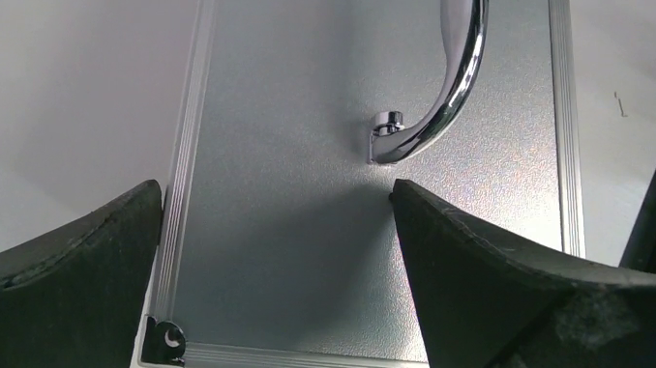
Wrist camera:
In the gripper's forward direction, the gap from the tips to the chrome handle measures 0.3 inches.
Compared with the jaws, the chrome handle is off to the right.
